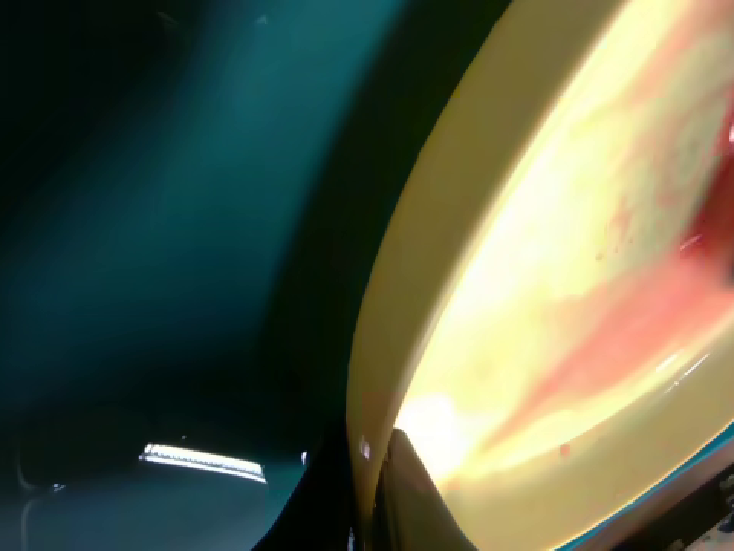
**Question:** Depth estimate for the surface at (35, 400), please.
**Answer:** 65mm

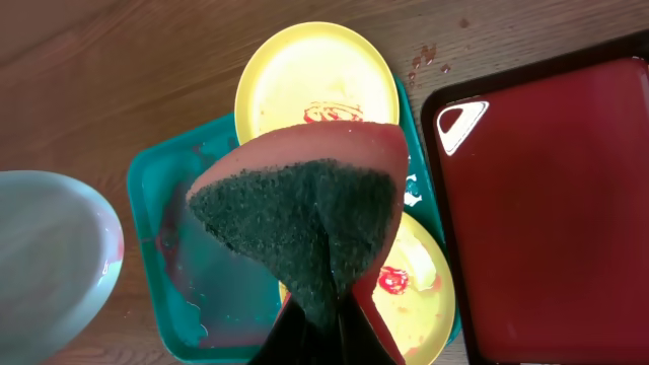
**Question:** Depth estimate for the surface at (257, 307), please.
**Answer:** 416mm

